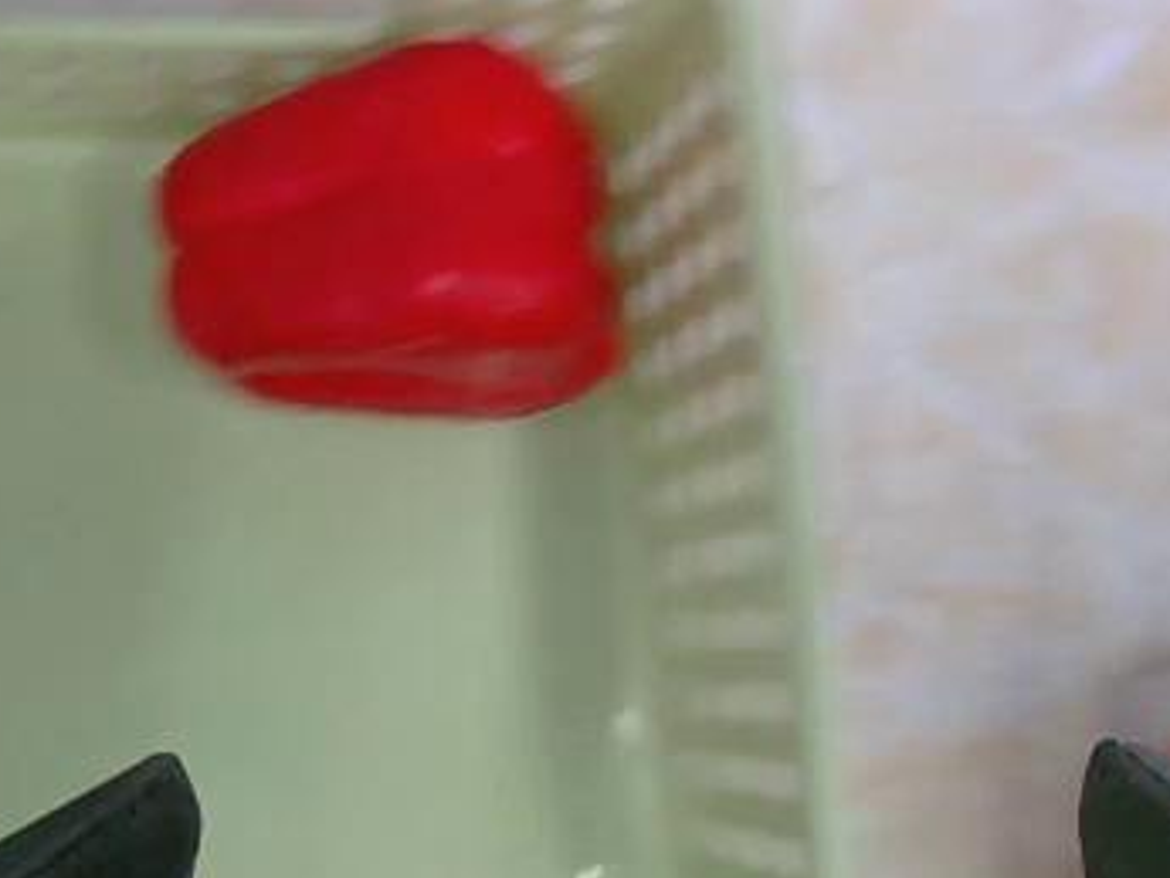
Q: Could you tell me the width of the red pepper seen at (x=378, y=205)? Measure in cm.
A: Roughly 8.2 cm.
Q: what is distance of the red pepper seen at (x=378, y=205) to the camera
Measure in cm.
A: Its depth is about 26.9 cm.
